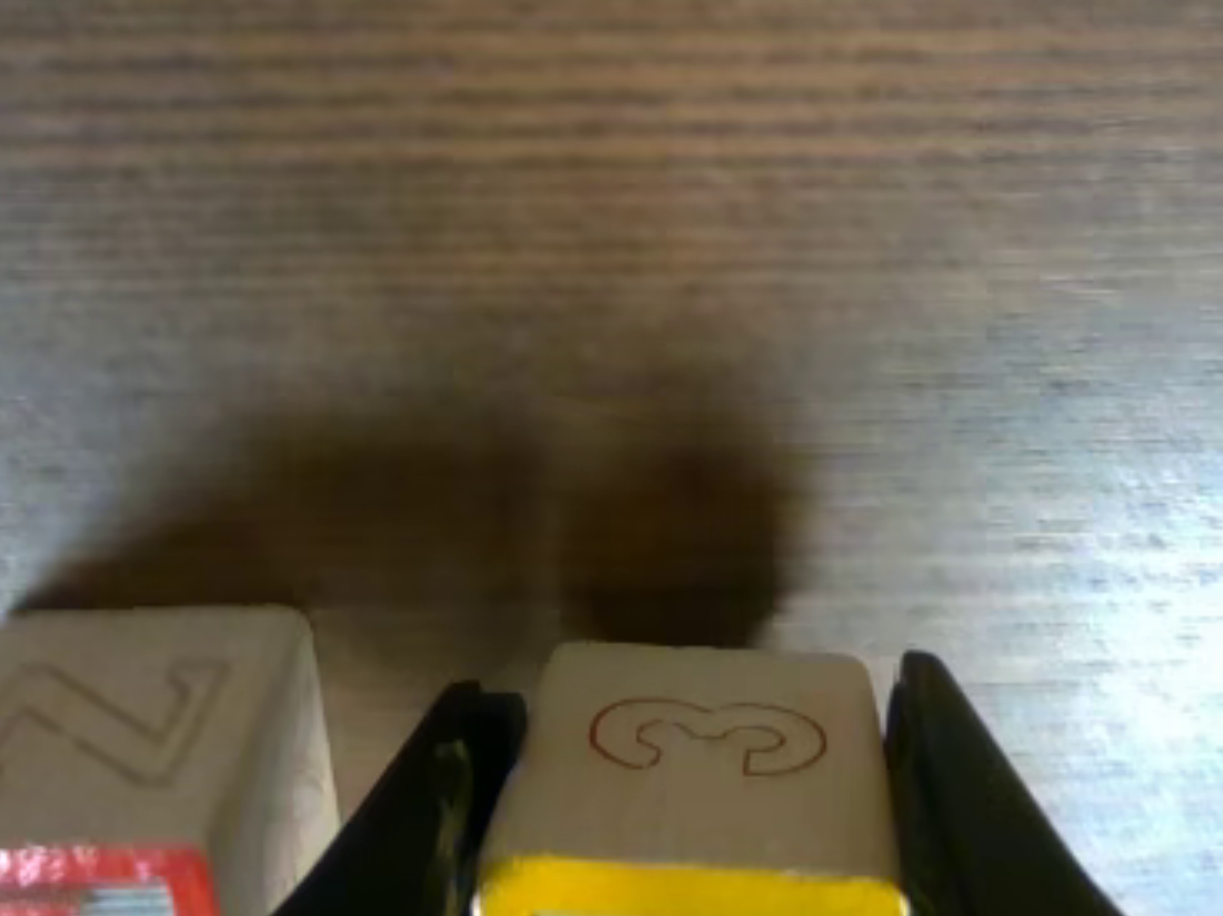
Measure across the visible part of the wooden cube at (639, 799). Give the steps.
Real span ≈ 2.9 cm
Edge pixels: (504, 799), (888, 799)
Span in pixels = 888 - 504 = 384 px
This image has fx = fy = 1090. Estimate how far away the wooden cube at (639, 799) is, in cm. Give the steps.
Depth = focal length × real span / span in pixels = 1090 × 2.9 / 384 = 8.2 cm
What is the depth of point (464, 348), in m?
0.097
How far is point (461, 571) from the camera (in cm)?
10.5
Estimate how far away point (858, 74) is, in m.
0.091
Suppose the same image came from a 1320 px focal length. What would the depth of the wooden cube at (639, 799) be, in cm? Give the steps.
Depth = focal length × real span / span in pixels = 1320 × 2.9 / 384 = 10.0 cm
